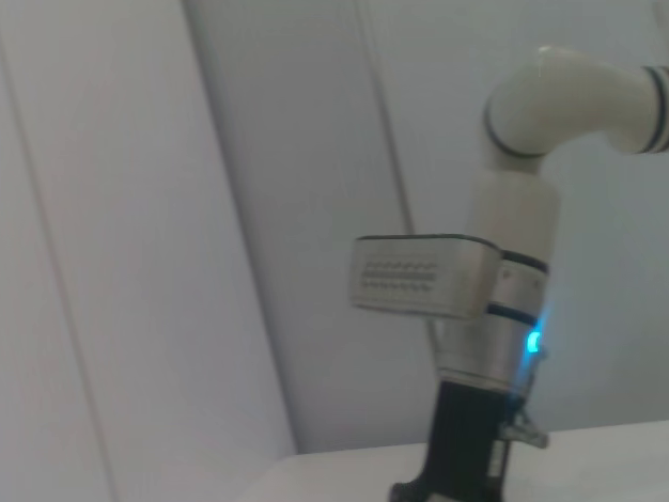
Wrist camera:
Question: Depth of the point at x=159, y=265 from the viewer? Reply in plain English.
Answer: That's 76.8 centimetres.

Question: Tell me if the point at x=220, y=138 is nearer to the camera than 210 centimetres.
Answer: yes

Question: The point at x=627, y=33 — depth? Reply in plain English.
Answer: Maybe 81.9 centimetres.

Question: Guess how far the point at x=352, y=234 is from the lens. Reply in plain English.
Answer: 94.6 centimetres, roughly.

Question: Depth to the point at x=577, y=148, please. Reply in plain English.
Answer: Roughly 84.8 centimetres from the viewpoint.

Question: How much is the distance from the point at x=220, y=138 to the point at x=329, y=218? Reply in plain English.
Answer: ~20.9 centimetres

